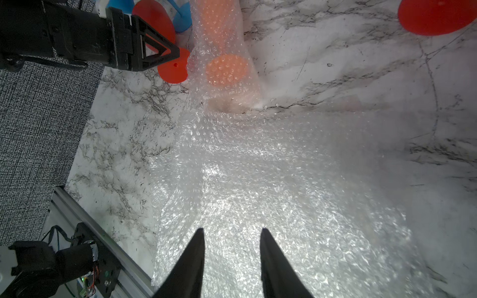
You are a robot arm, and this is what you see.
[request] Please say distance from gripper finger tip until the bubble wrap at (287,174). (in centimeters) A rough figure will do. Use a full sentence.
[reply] From the fingertips, the distance to the bubble wrap at (287,174) comes to 17 cm.
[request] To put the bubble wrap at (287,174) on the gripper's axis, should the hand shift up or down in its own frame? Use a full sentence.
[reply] In the gripper's frame, pointing straight at the bubble wrap at (287,174) requires the gripper to move down.
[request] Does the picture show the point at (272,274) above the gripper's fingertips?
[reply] No.
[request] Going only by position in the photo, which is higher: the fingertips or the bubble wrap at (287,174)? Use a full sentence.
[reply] The bubble wrap at (287,174) is higher in the photo.
